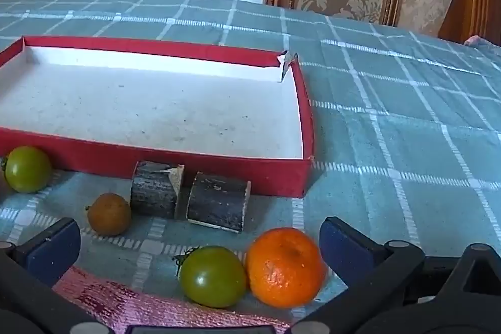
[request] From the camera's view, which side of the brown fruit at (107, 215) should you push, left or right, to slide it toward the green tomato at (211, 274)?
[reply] left
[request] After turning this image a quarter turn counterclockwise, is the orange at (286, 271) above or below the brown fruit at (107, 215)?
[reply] above
